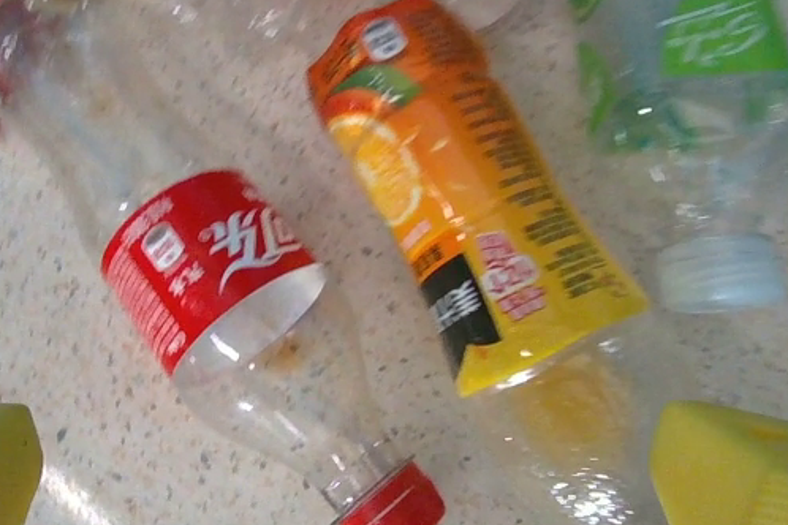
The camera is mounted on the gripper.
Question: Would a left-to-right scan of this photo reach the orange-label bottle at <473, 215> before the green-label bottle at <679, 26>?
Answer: Yes.

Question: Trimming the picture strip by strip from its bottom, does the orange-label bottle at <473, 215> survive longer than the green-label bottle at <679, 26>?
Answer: No.

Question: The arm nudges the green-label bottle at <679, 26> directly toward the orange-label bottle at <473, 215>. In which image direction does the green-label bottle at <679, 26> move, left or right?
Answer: Left.

